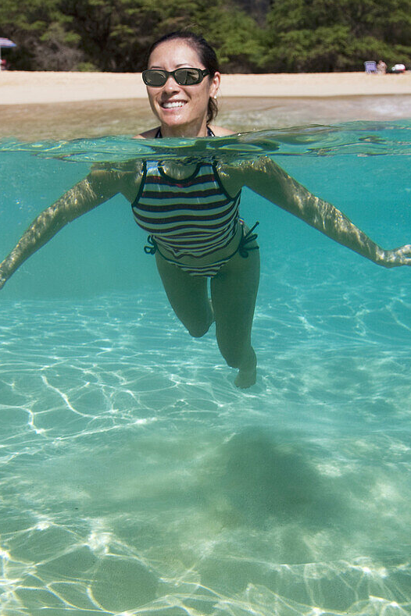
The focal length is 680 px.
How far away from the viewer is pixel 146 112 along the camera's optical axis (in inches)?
567

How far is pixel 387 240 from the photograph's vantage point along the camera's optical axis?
1510 inches

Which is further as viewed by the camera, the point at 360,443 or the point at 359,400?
the point at 359,400

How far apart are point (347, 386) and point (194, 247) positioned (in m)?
4.98

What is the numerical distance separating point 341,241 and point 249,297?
1.06 meters

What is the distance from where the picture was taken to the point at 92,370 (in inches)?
340

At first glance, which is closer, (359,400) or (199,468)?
(199,468)

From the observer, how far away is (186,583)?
3.97 meters

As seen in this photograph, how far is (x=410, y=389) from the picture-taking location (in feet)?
27.7

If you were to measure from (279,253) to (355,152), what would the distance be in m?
23.1

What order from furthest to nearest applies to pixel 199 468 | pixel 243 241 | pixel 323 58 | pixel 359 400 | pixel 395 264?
pixel 323 58 → pixel 359 400 → pixel 199 468 → pixel 243 241 → pixel 395 264

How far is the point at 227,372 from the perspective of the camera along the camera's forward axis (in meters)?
8.93

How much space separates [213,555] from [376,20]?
3814 cm

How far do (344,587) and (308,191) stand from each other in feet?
7.69

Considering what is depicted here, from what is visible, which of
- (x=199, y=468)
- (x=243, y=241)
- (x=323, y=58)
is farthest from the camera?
(x=323, y=58)

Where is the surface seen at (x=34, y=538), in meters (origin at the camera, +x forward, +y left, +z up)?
(4.43, 1.12, -1.51)

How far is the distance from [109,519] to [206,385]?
11.9 ft

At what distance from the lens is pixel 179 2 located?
37537 mm

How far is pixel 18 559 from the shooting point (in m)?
4.16

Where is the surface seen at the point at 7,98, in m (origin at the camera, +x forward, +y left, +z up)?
(18.34, 5.46, 5.77)

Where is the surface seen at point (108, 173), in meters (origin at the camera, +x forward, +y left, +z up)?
(4.10, 0.60, 0.82)

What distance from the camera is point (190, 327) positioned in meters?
5.14

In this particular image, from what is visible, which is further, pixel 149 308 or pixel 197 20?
pixel 197 20
